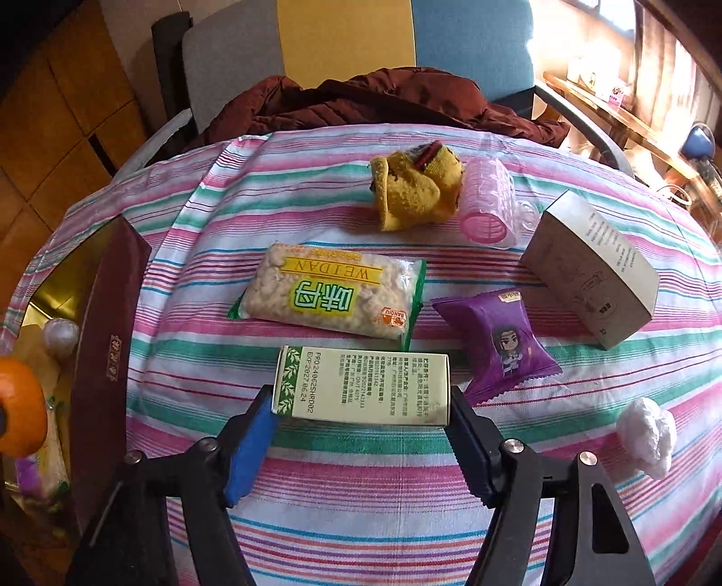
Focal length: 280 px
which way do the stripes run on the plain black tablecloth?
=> It's not black; it's multicoloured stripes, running mostly side to side
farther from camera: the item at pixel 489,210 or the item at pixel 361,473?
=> The item at pixel 489,210.
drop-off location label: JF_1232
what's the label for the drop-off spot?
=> JF_1232
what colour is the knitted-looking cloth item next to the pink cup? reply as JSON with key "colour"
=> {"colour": "yellow"}
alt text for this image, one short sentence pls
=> A gripper holds a small printed box above a table scattered with snacks and household items.
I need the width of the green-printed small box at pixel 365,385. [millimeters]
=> 29 mm.
